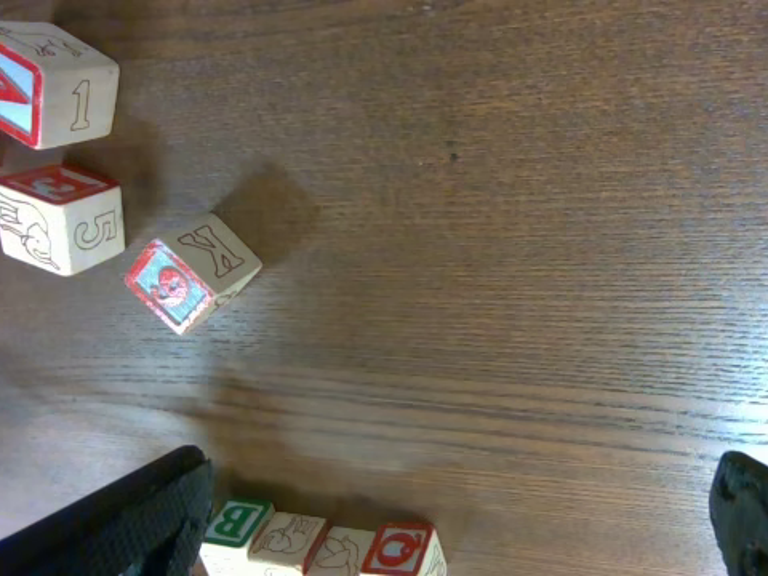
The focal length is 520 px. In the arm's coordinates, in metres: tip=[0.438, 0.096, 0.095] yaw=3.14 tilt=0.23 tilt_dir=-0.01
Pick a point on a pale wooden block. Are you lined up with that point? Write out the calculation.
Pale wooden block: at (56, 202)
Spot straight below the gripper: (526, 269)
Offset right in the picture ≈ -0.169 m
Offset up in the picture ≈ 0.021 m
Picture right, in the arm's axes = (cos(yaw), sin(yaw)) = (cos(3.14), sin(3.14)) = (-1.000, 0.002)
Picture up, in the arm's axes = (-sin(yaw), cos(yaw)) = (-0.002, -1.000)
Move = offset right × picture right + offset up × picture up = -0.169 × (-1.000, 0.002) + 0.021 × (-0.002, -1.000) = (0.169, -0.021) m
Goal = tip + move = (0.438, 0.096) + (0.169, -0.021) = (0.607, 0.075) m
Length of the move = √(0.169² + (-0.021)²) = 0.170 m
Lined up (within 0.02 m)? 0.170 ≥ 0.02, so no
